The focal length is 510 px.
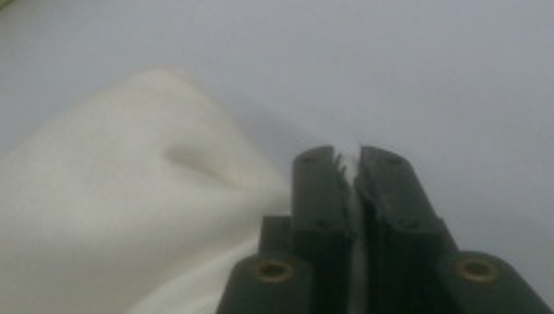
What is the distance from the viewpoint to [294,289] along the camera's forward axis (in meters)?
0.065

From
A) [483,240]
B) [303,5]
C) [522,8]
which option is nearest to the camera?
[483,240]

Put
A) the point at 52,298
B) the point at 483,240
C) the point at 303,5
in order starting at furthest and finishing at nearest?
the point at 303,5
the point at 483,240
the point at 52,298

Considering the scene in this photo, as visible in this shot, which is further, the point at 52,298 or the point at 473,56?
the point at 473,56

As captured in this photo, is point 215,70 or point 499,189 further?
point 215,70

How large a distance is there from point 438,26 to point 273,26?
7.0 centimetres

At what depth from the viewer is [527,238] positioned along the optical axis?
0.144 metres

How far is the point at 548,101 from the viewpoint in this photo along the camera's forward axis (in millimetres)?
170

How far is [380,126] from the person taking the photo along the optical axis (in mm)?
178

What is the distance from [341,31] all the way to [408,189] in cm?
13.9

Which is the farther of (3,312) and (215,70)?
(215,70)

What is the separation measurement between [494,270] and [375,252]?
0.018m

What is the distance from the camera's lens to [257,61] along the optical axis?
0.210 m

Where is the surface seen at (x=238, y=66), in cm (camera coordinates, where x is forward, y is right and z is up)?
(21.0, -1.6, 3.7)

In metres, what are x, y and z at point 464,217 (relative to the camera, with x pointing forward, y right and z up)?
(0.152, 0.057, -0.019)

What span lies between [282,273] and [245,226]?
0.034 m

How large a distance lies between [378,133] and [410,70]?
0.105 feet

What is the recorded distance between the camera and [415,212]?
7.7 centimetres

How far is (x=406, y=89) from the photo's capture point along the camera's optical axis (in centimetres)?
18.5

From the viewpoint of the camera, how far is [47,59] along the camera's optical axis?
23.7 cm

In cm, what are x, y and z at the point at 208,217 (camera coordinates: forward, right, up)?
(10.2, -1.4, -1.2)

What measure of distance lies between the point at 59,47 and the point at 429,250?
0.716 feet

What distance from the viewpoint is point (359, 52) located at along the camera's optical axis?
7.91 inches
